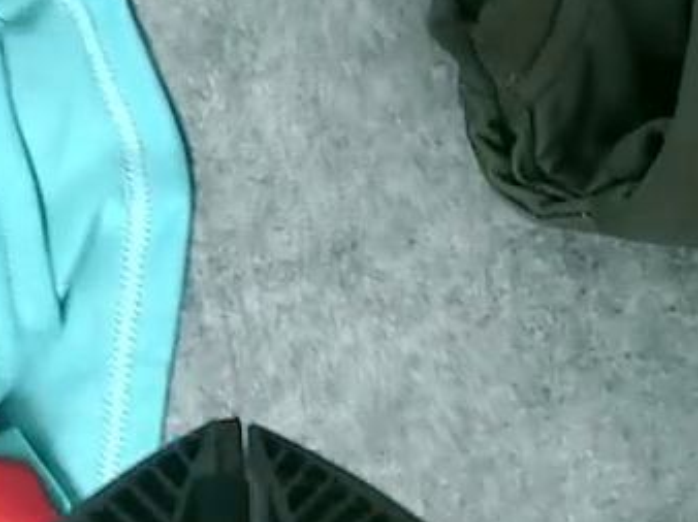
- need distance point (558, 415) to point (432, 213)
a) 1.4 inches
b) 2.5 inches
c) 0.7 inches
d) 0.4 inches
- b
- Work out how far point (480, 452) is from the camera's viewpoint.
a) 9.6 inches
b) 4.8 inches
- a
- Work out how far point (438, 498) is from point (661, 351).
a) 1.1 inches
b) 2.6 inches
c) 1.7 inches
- b
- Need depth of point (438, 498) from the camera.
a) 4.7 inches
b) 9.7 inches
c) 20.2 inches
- b
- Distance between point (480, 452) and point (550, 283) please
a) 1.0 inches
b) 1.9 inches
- b
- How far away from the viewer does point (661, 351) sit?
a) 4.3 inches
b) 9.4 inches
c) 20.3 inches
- b
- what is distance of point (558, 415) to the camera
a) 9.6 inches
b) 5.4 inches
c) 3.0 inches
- a
